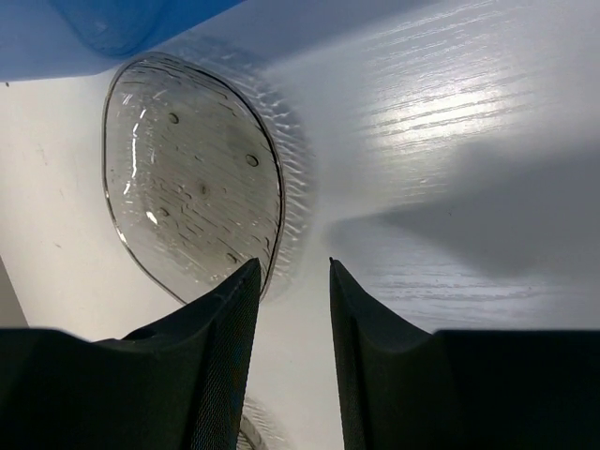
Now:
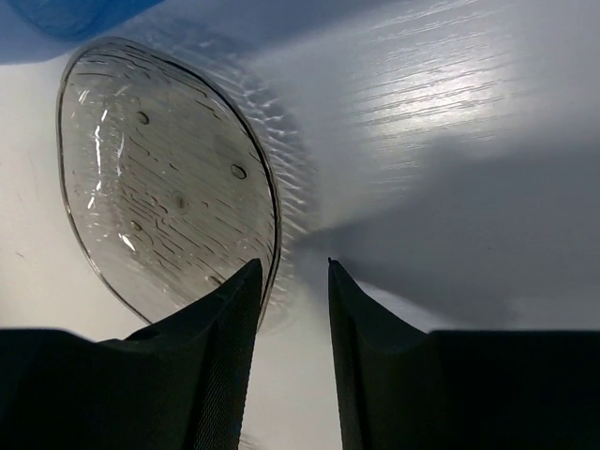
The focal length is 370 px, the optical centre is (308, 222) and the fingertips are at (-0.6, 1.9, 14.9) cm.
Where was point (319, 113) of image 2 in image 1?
[317, 110]
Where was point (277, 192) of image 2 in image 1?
[283, 177]
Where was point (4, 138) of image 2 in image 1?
[53, 140]
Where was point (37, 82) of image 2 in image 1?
[87, 92]
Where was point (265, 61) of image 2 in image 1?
[275, 69]
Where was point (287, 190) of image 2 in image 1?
[291, 174]
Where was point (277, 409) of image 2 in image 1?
[280, 372]
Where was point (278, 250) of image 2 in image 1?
[282, 227]
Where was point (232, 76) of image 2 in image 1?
[247, 82]
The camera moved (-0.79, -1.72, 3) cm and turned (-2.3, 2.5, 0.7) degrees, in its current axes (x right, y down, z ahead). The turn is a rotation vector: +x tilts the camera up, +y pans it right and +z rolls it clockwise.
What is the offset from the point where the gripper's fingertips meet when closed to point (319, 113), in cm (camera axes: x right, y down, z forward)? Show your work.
Same point in image 1: (317, 110)
Lens distortion: small
With the camera's turn undone = (317, 110) rotated by (2.3, -2.5, -0.7) degrees = (299, 94)
Disparity in x = 299 - 319 = -20 px
Pixels from centre = 299 - 308 = -9 px
Depth = (focal length * move right - pixels from centre * move ahead) / disparity = (370 * (-0.79) - (-9) * 3) / (-20) = (-292.3 - (-27)) / (-20) = -265.3 / (-20) = 13.3 cm
Right of the camera = (x - centre x) * depth / focal length = (319 - 308) * 13.3 / 370 = 0.4 cm
Down from the camera = (y - centre y) * depth / focal length = (113 - 222) * 13.3 / 370 = -3.9 cm
Offset = (right, down, depth) - fingertips = (0.4, -3.9, 13.3) - (-0.6, 1.9, 14.9) = (1.0, -5.8, -1.6) cm
Is that point where the fingertips would close? no
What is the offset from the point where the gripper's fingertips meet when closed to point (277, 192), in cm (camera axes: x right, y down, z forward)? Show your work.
Same point in image 1: (283, 177)
Lens distortion: small
With the camera's turn undone = (283, 177) rotated by (2.3, -2.5, -0.7) degrees = (266, 162)
Disparity in y = 162 - 192 = -30 px
Pixels from centre = 162 - 222 = -60 px
Depth = (focal length * move down - pixels from centre * move ahead) / disparity = (370 * (-1.72) - (-60) * 3) / (-30) = (-636.4 - (-180)) / (-30) = -456.4 / (-30) = 15.2 cm
Right of the camera = (x - centre x) * depth / focal length = (277 - 308) * 15.2 / 370 = -1.3 cm
Down from the camera = (y - centre y) * depth / focal length = (192 - 222) * 15.2 / 370 = -1.2 cm
Offset = (right, down, depth) - fingertips = (-1.3, -1.2, 15.2) - (-0.6, 1.9, 14.9) = (-0.7, -3.1, 0.3) cm
Is that point where the fingertips would close? no
